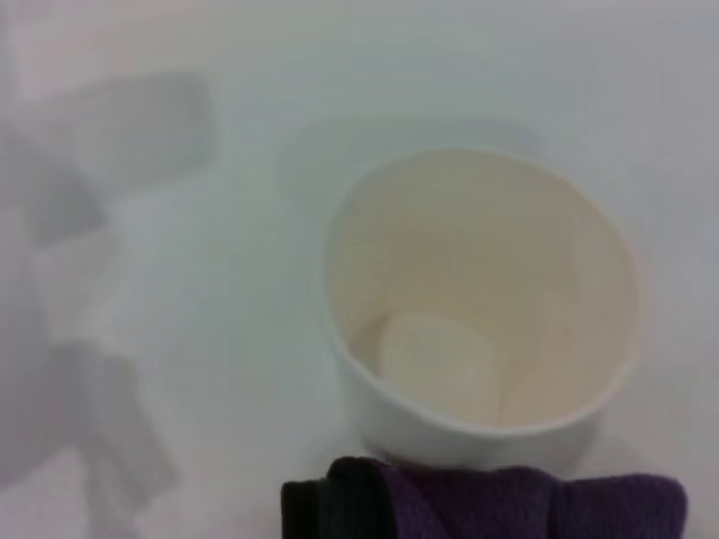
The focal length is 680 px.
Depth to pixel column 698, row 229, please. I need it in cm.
approximately 29 cm
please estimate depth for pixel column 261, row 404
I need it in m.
approximately 0.24 m
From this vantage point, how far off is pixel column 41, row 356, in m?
approximately 0.24 m
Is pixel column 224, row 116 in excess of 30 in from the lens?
nope
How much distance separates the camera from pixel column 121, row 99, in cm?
approximately 29 cm
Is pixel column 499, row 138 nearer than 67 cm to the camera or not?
yep
